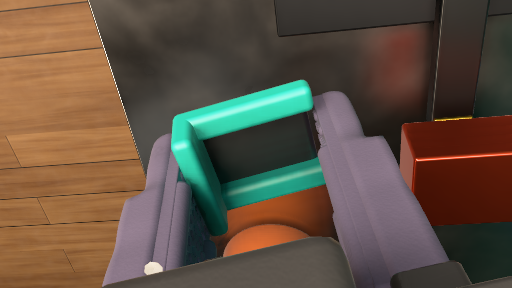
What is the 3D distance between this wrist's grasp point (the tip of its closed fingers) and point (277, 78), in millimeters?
175

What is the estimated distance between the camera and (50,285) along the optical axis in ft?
6.510

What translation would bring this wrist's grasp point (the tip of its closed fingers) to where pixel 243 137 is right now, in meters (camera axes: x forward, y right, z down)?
(-0.012, -0.004, -0.004)

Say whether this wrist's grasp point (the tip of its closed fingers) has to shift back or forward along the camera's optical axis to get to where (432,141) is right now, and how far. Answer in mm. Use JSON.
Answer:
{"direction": "forward", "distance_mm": 104}

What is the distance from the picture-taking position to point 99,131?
1.529m

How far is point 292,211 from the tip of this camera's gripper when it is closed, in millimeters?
244

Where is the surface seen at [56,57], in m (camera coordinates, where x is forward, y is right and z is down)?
(1.387, -0.563, -0.244)

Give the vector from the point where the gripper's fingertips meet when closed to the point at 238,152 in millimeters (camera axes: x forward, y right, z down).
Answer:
(-10, -6, 1)

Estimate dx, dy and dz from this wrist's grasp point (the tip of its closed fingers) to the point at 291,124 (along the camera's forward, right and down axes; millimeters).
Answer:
(-13, 10, -7)

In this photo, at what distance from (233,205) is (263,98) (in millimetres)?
38

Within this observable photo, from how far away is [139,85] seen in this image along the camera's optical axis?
0.335m

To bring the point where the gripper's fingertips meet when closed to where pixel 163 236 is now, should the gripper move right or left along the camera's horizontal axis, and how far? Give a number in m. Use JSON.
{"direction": "left", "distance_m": 0.022}

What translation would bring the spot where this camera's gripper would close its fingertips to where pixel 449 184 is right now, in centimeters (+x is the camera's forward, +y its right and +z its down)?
(10.2, 10.2, 2.0)

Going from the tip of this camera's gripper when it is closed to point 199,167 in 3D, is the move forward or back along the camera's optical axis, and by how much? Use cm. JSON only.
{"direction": "back", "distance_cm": 2.6}

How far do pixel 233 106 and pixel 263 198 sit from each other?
0.111 feet

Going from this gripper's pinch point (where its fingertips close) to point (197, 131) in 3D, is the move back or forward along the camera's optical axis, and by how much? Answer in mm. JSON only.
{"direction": "back", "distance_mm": 21}

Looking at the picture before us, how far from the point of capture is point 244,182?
153mm

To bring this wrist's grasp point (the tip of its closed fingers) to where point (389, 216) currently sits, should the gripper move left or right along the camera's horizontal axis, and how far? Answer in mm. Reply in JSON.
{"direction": "right", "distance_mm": 26}

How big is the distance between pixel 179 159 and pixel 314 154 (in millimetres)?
44

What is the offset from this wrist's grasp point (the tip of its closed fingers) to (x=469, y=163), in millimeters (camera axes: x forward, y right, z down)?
(94, 109, 8)
